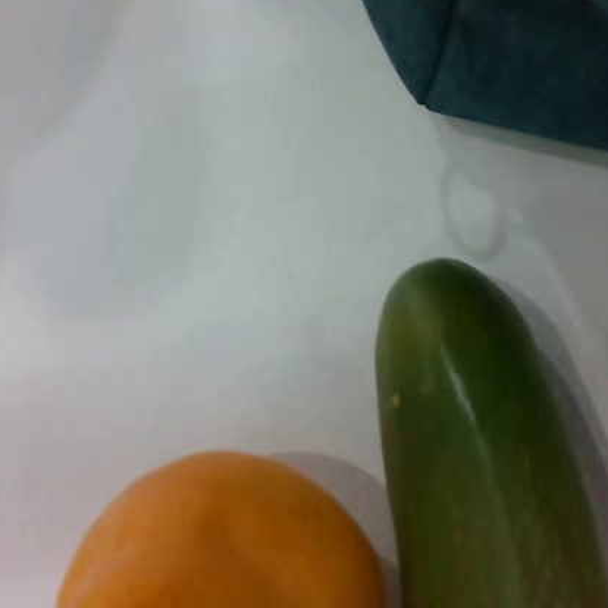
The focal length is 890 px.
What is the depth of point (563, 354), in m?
0.229
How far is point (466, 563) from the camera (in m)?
0.185
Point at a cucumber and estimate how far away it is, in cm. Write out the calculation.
Location: (491, 447)
Opposite edges: (384, 452), (563, 428)
Apparent size = √((563 - 384)² + (452 - 428)²) = 181 px
True size ≈ 4.2 cm
Depth = focal length × true size / apparent size = 890 × 4.2 / 181 = 20.7 cm
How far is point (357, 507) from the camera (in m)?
0.233
